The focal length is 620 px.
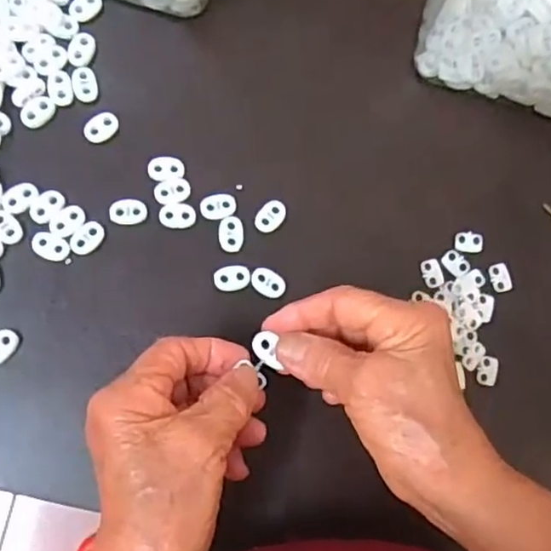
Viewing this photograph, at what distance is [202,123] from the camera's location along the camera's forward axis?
0.410m

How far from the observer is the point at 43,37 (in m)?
0.401

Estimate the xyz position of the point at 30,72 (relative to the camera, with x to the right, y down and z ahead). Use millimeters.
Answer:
(-155, -128, 396)

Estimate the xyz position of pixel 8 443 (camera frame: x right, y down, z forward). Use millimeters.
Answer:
(-158, 100, 368)

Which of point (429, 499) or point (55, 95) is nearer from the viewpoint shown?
point (429, 499)

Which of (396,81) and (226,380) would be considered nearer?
(226,380)

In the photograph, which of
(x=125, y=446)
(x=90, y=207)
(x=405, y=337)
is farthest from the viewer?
(x=90, y=207)

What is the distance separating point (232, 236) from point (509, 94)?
0.693 ft

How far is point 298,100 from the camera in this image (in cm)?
42.1

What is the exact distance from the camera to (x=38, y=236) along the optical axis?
0.383 meters

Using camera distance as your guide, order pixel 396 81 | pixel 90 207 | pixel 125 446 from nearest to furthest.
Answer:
pixel 125 446
pixel 90 207
pixel 396 81

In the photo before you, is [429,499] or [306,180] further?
[306,180]

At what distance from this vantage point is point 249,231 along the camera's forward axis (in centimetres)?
40.2

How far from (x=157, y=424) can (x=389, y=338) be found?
0.110 m

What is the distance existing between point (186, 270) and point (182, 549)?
18.8cm

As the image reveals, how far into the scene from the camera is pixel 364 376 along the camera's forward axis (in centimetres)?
27.6

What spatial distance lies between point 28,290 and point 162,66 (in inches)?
6.65

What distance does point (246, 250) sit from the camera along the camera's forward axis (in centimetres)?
40.0

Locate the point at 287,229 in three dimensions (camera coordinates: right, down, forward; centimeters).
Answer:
(0.8, -3.0, 40.9)

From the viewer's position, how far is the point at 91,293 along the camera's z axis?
0.386 metres

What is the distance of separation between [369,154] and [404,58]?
2.80 inches

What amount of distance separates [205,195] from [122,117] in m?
0.074

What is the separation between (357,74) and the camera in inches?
16.85
